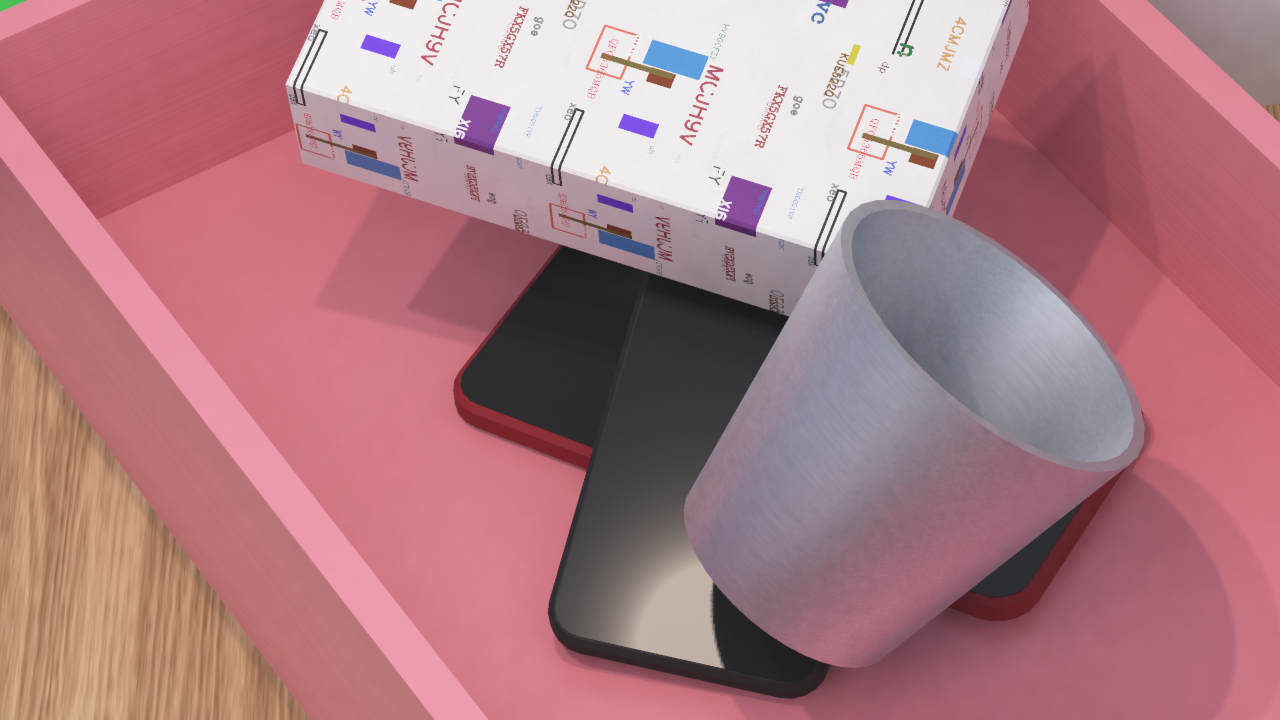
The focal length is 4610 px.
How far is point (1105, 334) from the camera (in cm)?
116.0
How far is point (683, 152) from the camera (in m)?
1.084
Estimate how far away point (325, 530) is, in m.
1.034
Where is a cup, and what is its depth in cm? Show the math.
Location: (888, 457)
Endpoints: (809, 656), (1031, 267)
Span in the image = sqrt((1031 - 809)**2 + (656 - 267)**2) = 448 px
Physical span ~ 10.5 cm
Depth = focal length * physical span / span in the image = 4610 * 10.5 / 448 = 108.0 cm
